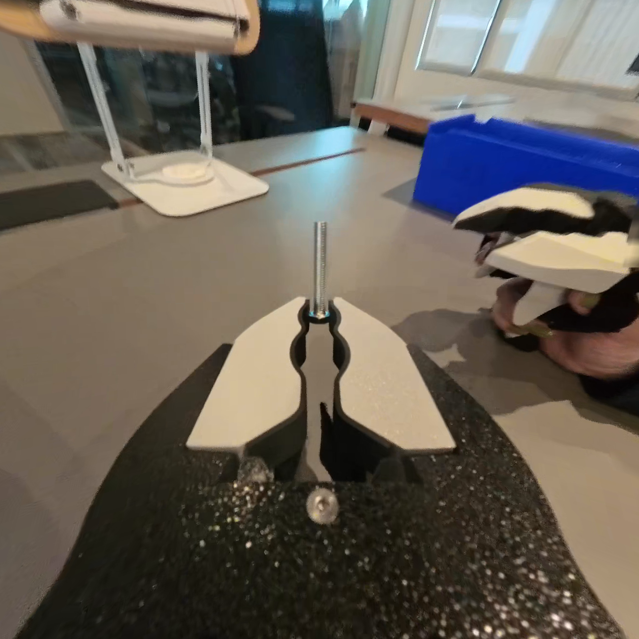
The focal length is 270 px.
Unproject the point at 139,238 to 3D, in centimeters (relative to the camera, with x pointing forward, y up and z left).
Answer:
(29.3, 8.8, 19.7)

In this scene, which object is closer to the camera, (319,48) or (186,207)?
(186,207)

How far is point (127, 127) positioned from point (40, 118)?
692 millimetres

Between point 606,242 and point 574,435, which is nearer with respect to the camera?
point 606,242

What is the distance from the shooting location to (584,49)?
2.498 meters

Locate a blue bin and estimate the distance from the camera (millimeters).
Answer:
(518, 162), 331 millimeters

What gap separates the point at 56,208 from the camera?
32.0 cm

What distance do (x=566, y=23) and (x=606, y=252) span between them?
421.7 centimetres

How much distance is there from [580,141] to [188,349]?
62.8 centimetres

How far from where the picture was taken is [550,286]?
142 millimetres

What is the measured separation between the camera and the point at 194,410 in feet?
0.235

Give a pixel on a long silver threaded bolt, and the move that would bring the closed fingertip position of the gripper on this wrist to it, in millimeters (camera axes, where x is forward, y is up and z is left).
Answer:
(319, 263), offset (-28, 15, 0)

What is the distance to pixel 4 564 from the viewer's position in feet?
0.379

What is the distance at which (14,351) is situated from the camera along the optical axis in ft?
0.607

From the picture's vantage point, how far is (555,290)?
14.3 cm

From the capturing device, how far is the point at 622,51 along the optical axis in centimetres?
237.0

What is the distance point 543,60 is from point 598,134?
3160 mm

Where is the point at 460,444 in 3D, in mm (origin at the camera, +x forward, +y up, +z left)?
(64, -30, -34)

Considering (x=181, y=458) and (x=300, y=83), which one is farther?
(x=300, y=83)
